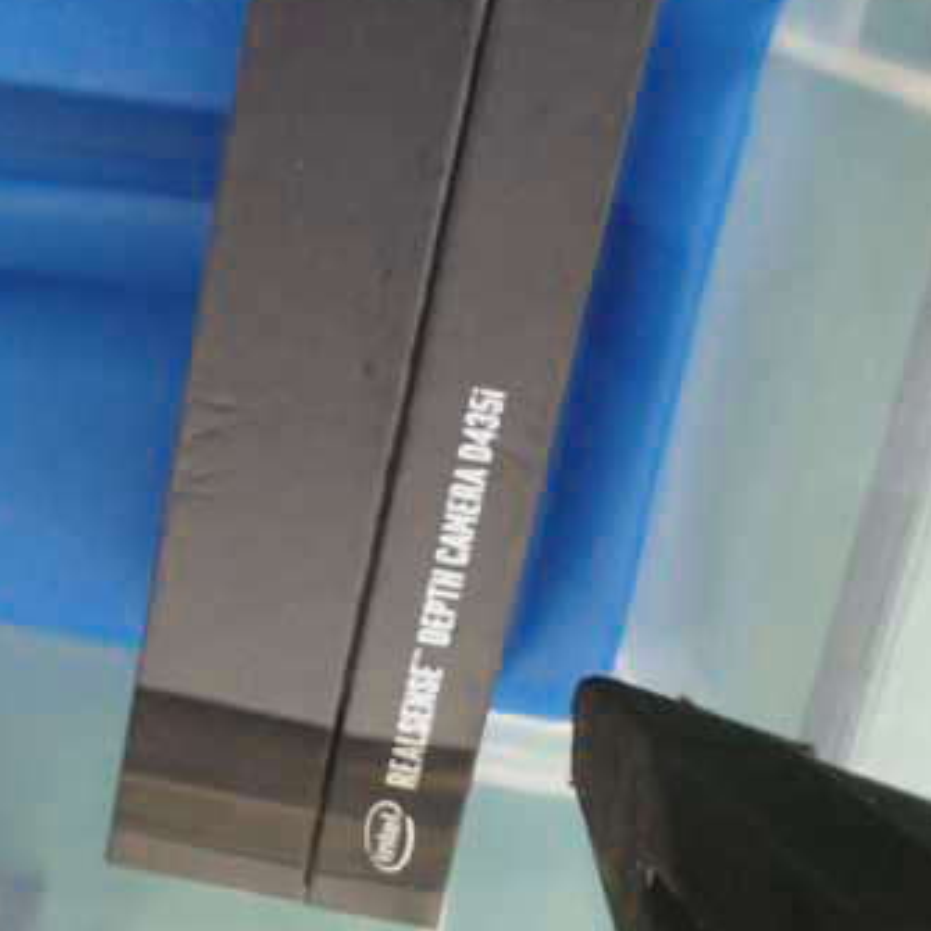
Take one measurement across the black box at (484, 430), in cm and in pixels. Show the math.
Physical size: about 2.0 cm
Edge pixels: (407, 414), (552, 444)
Size in pixels = sqrt((552 - 407)^2 + (444 - 414)^2) = 148 px
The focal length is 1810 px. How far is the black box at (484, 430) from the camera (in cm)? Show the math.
Depth = focal length * physical size / size in pixels = 1810 * 2.0 / 148 = 24.5 cm
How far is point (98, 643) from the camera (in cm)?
37.2
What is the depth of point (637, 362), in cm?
33.6
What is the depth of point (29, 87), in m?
0.331
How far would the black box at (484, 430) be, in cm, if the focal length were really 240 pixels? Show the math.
Depth = focal length * physical size / size in pixels = 240 * 2.0 / 148 = 3.2 cm
